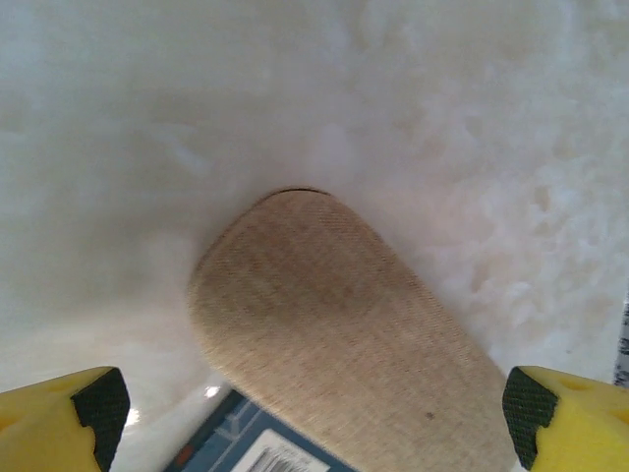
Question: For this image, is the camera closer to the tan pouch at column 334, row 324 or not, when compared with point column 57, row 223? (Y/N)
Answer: N

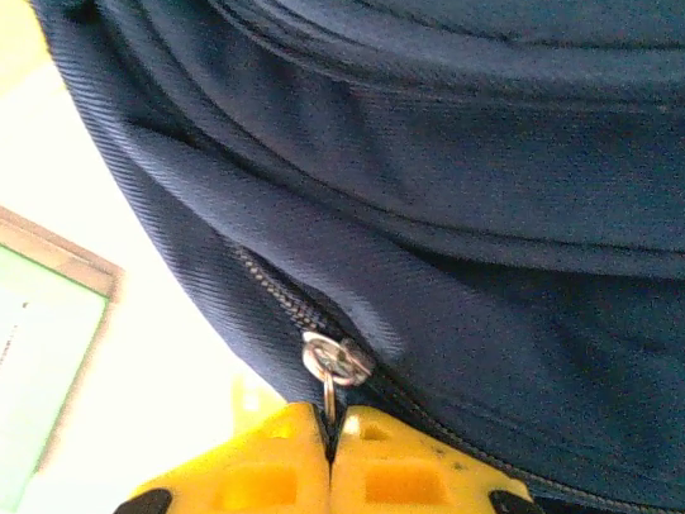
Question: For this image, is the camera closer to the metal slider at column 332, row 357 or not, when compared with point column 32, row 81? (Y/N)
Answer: Y

